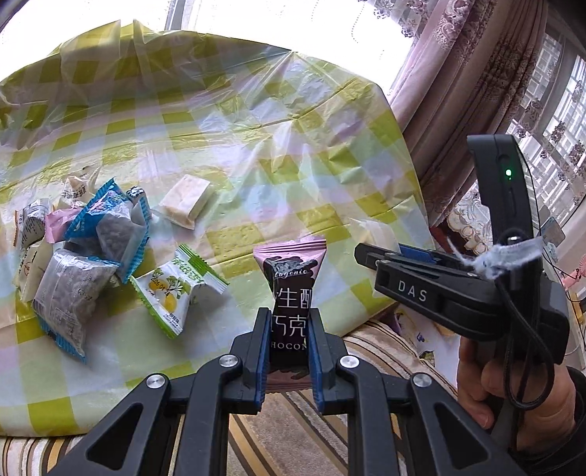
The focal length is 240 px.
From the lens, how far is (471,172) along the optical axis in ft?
3.89

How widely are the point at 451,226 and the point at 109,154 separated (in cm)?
195.6

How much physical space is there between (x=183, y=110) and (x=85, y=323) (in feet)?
1.42

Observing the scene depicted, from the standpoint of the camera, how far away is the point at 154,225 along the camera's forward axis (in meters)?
0.22

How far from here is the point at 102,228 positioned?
0.503 ft

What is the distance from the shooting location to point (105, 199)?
6.52 inches

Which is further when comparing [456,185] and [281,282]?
[456,185]

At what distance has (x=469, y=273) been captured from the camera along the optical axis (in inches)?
4.59

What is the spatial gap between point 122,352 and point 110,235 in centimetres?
9.4

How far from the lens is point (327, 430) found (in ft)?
0.36

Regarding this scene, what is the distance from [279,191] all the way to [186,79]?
39.5cm

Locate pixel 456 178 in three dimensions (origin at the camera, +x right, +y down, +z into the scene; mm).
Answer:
(1068, -402, 1287)

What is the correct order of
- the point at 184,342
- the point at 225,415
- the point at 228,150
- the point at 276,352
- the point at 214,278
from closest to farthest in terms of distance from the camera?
the point at 225,415
the point at 276,352
the point at 184,342
the point at 214,278
the point at 228,150

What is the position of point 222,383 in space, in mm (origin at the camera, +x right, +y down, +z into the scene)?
(-22, 46, 64)

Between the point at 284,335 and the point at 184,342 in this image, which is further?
the point at 184,342

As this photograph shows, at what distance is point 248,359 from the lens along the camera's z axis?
0.08 metres

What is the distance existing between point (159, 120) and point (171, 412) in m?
0.46

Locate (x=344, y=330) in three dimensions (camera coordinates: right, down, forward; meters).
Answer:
(0.049, 0.087, 0.212)

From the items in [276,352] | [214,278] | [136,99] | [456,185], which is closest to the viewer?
[276,352]

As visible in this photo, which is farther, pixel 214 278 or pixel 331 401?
pixel 214 278

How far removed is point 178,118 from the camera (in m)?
0.38

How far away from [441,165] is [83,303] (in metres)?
1.81

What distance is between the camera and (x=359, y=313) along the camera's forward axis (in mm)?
227
